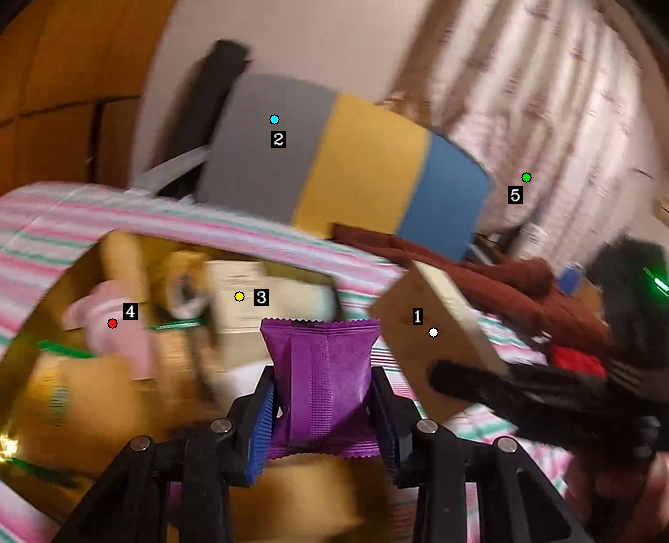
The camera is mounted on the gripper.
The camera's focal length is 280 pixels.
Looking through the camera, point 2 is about 33.5 inches away.
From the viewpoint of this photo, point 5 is 43.8 inches away.
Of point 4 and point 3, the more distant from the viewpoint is point 3.
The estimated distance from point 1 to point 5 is 56.3 inches.
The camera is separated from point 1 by 6.4 inches.
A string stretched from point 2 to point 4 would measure 35.5 inches.
